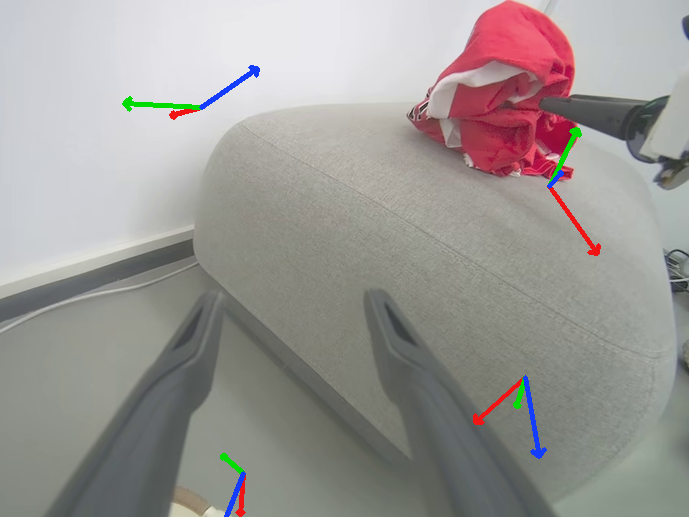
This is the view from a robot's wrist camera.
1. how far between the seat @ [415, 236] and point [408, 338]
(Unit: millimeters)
Roughly 261 mm
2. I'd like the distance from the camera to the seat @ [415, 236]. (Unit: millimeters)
Roughly 340 mm
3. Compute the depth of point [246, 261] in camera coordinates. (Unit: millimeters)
Roughly 454 mm
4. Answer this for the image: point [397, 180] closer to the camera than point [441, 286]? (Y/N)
N
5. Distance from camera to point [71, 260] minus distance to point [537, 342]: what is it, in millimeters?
Roughly 220 mm
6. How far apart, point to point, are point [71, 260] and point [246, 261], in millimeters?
Roughly 319 mm
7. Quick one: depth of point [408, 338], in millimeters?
Roughly 86 mm
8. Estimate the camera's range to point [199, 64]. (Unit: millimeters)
Roughly 507 mm
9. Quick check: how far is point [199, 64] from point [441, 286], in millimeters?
Roughly 474 mm
